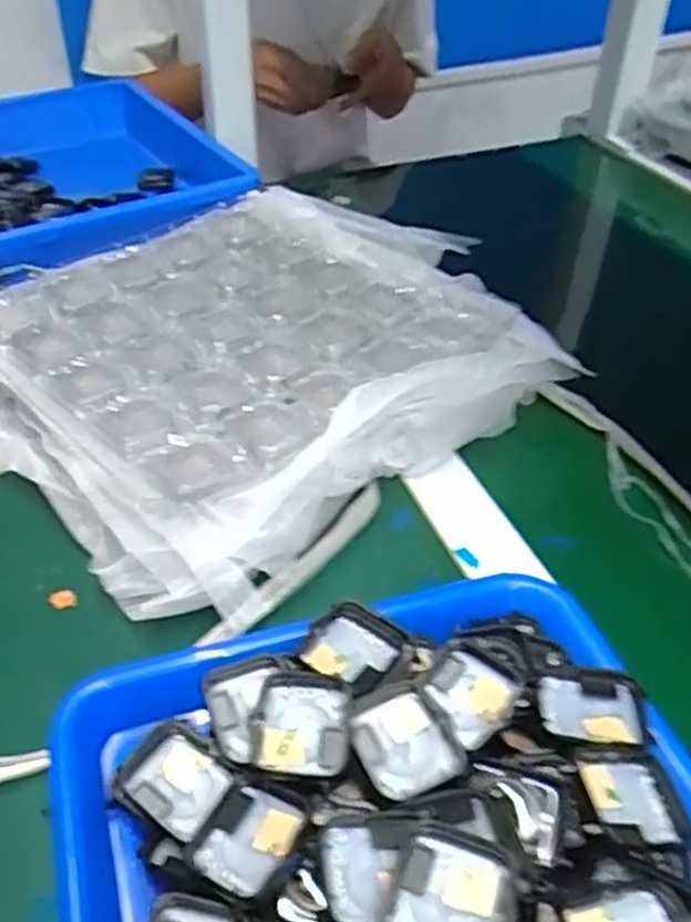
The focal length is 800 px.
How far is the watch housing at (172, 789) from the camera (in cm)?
32.2
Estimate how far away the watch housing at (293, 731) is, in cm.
31.7
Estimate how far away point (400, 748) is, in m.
0.311
